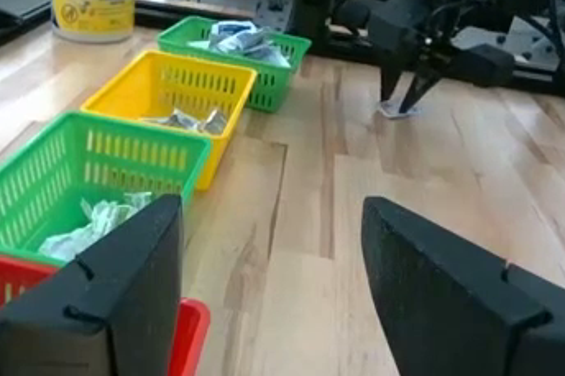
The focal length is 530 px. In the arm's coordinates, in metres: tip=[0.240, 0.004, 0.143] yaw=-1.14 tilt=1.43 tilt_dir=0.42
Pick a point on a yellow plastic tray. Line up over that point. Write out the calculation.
Yellow plastic tray: pixel (166, 81)
Where the gripper would land: below the image
Gap right in the image ≈ -0.059 m
Gap up in the image ≈ 0.406 m
Image right, in the arm's axes = (cos(yaw), sin(yaw)) = (cos(-1.14), sin(-1.14)) = (0.418, -0.909)
Image up, in the arm's axes = (-sin(yaw), cos(yaw)) = (0.909, 0.418)
Move = gap right * image right + gap up * image up = -0.059 * (0.418, -0.909) + 0.406 * (0.909, 0.418) = (0.344, 0.223) m
New position = tip + move = (0.240, 0.004) + (0.344, 0.223) = (0.584, 0.227) m
Distance to move = sqrt(0.344^2 + 0.223^2) = 0.410 m
Lined up before the move (within 0.02 m)? 0.410 >= 0.02, so no
